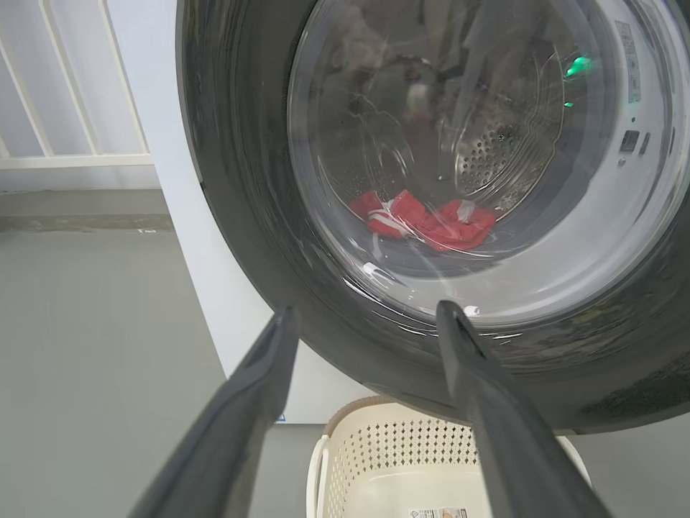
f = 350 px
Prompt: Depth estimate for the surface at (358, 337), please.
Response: It's 15.3in away.

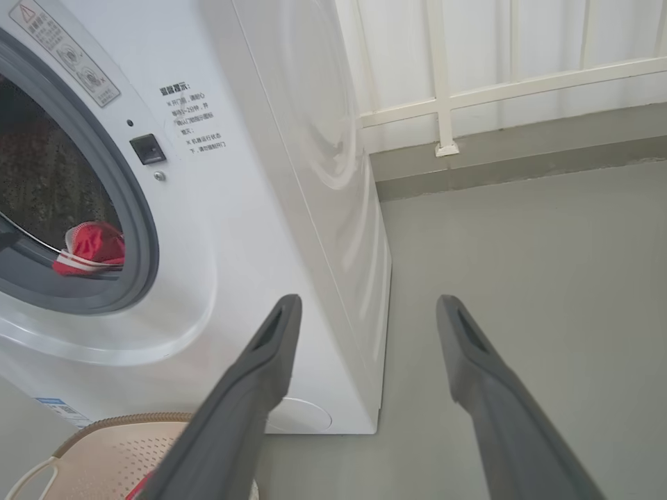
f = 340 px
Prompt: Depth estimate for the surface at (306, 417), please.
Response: It's 18.1in away.

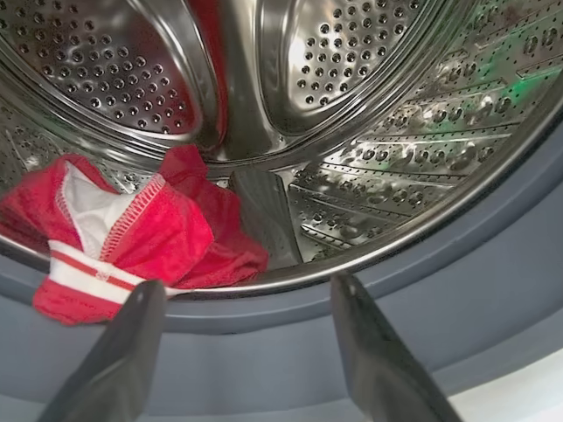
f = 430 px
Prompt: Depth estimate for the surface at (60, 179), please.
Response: It's 7.6in away.

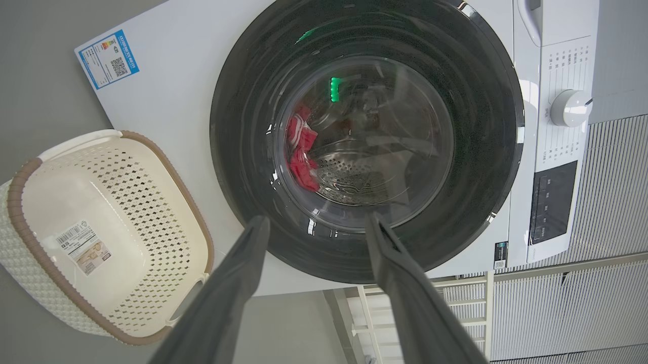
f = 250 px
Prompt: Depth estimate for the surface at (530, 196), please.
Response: It's 16.0in away.

